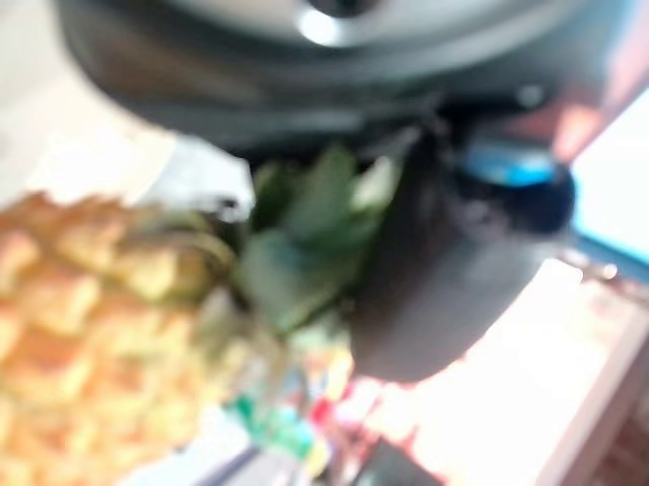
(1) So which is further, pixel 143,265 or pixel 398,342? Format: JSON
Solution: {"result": "pixel 143,265"}
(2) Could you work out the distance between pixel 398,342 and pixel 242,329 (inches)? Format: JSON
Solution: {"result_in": 1.8}
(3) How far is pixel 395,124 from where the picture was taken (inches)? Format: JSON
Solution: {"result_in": 2.2}
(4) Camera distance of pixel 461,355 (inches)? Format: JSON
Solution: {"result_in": 2.8}
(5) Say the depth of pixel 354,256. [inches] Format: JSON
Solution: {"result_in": 3.3}
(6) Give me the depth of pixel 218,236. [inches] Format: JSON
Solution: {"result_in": 3.8}
